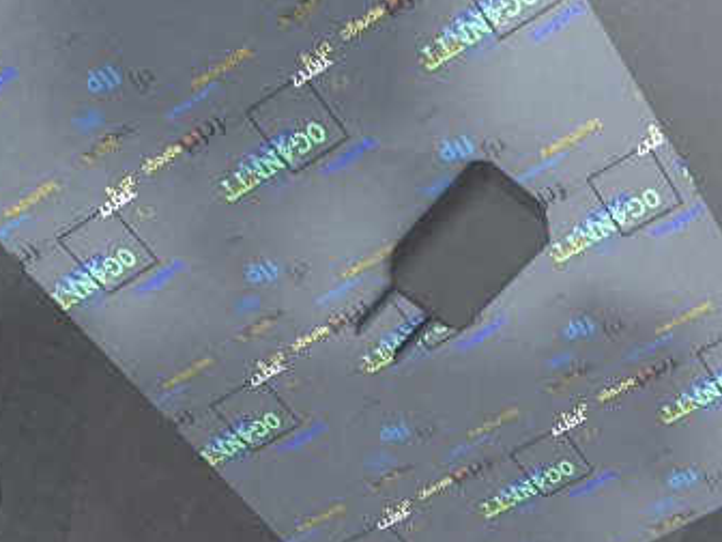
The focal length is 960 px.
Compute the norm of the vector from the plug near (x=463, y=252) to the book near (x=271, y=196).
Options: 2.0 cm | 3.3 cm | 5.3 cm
5.3 cm
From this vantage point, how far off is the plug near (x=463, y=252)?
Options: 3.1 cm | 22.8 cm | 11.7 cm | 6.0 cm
22.8 cm
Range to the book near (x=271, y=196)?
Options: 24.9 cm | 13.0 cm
24.9 cm
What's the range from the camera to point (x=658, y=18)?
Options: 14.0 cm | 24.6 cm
24.6 cm
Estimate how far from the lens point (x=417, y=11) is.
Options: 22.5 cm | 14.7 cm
22.5 cm
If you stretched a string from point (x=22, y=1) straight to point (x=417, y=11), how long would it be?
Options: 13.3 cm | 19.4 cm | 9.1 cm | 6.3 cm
9.1 cm
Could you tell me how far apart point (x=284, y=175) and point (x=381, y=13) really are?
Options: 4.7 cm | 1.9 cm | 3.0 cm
4.7 cm
